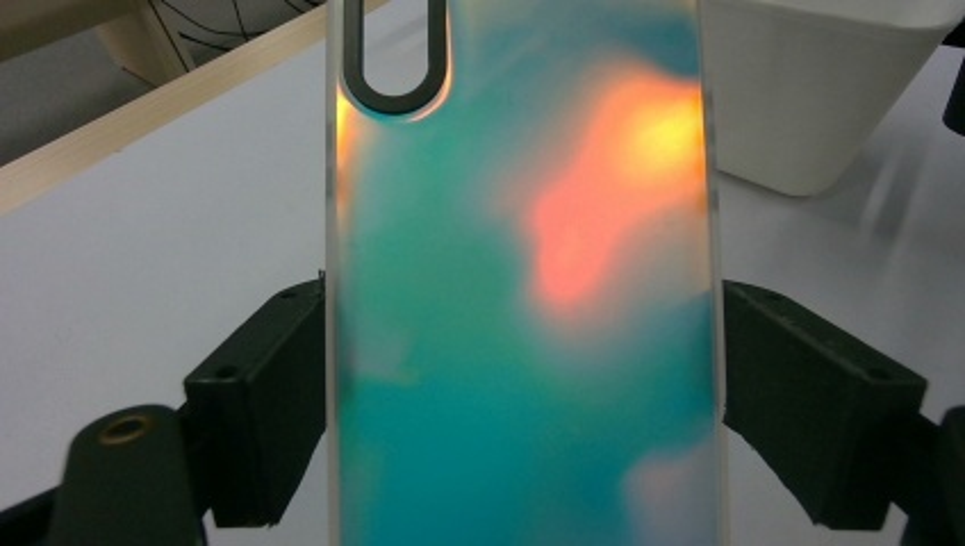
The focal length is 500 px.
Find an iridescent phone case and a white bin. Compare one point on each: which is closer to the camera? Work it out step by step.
Iridescent phone case: pixel (524, 428), depth ≈ 8.3 cm
White bin: pixel (813, 62), depth ≈ 21.0 cm
Comparison: 8.3 < 21.0
Closer to the camera: iridescent phone case
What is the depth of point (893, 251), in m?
0.240
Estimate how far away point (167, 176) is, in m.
0.308
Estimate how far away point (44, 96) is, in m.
1.676
